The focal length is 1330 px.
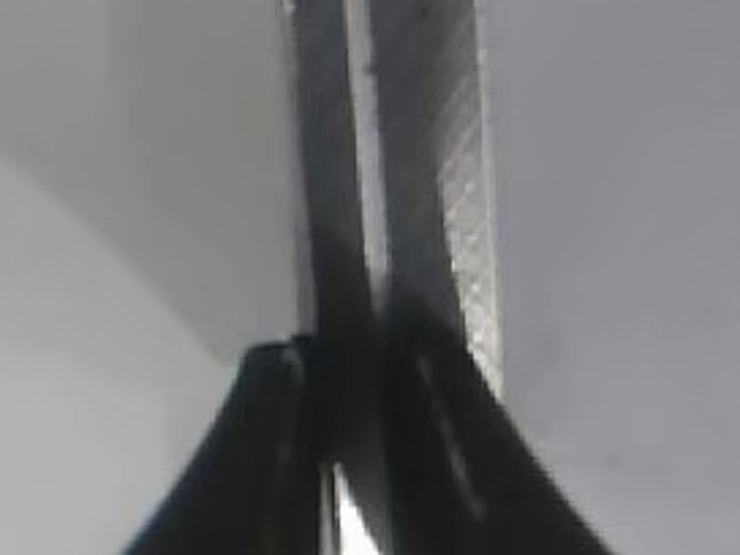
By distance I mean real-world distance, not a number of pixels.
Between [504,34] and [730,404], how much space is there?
4.6cm

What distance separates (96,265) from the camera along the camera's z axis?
0.123m

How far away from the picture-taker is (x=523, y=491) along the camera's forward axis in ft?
0.309

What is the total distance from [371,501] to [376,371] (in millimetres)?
15

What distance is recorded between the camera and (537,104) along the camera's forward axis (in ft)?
0.389

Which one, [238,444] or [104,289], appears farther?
[104,289]

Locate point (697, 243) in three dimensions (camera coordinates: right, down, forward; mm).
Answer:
(31, -3, 127)

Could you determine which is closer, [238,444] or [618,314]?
[238,444]

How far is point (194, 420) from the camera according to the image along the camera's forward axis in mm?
132

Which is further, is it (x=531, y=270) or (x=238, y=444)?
(x=531, y=270)

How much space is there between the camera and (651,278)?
0.420 ft

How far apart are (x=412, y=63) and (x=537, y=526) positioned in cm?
4.0

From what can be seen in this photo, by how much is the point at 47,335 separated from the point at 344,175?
0.109 ft

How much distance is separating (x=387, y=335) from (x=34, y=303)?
0.033 metres

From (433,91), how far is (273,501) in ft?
0.126

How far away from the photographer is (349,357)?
0.403 ft

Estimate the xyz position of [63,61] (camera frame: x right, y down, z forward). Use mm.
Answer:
(-27, -19, 115)

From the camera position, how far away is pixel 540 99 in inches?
4.66

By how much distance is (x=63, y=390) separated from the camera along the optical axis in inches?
5.08

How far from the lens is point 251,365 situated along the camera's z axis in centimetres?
11.4

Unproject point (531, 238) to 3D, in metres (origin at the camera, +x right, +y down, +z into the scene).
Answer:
(0.015, -0.004, 0.125)
